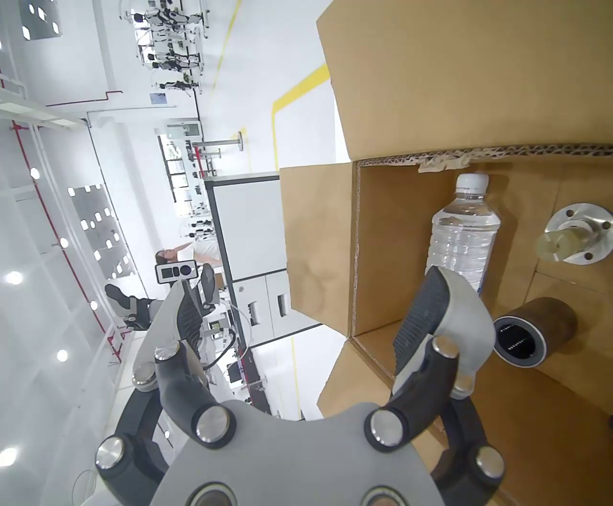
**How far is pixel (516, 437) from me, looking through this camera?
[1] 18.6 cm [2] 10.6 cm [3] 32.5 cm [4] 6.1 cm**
1

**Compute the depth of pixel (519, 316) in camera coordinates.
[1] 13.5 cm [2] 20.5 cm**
2

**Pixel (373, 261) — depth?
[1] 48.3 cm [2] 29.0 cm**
2

